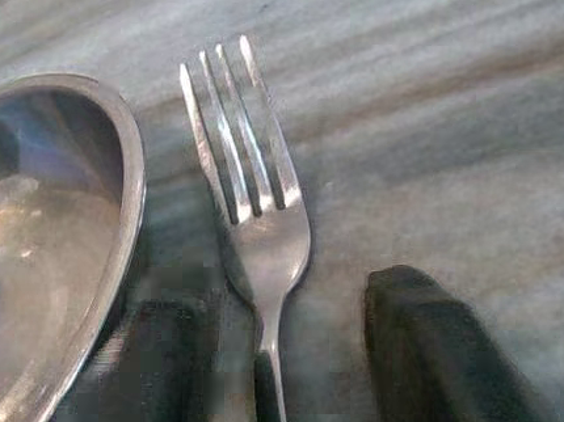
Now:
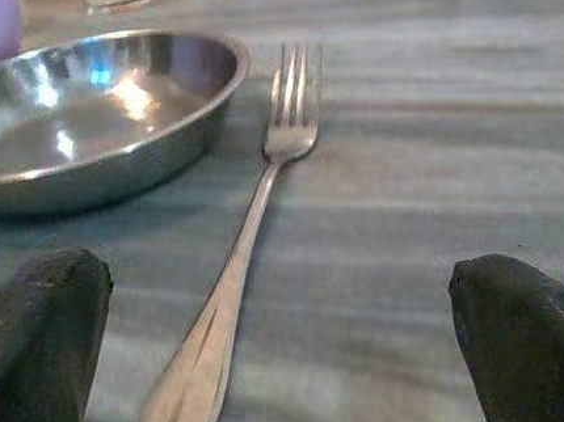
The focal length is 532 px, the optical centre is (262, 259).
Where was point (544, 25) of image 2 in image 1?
out of view
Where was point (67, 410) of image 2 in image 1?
on the gripper
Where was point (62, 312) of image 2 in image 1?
on the gripper
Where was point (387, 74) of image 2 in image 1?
[363, 27]
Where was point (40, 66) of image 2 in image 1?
out of view
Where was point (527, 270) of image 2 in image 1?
on the gripper
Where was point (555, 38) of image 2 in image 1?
out of view
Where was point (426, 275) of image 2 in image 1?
out of view
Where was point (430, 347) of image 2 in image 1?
out of view
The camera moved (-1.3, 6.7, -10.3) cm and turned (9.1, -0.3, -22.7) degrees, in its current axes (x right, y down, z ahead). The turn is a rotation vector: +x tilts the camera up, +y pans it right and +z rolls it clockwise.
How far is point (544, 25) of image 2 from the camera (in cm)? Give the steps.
Same point in image 1: out of view, so can't triangulate
Estimated depth ≈ 28.9 cm
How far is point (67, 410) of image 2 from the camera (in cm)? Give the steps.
Same point in image 1: it moves with the camera, so can't triangulate
Estimated depth ≈ 7.8 cm
